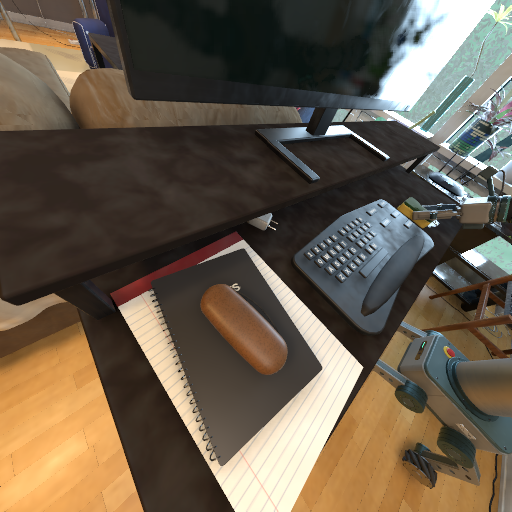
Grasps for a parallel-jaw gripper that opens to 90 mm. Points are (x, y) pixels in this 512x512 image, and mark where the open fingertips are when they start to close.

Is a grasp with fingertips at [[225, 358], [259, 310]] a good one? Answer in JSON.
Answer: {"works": true}

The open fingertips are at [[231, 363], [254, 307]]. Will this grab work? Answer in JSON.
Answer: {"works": true}

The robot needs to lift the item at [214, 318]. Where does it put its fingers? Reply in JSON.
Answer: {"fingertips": [[220, 351], [258, 309]]}

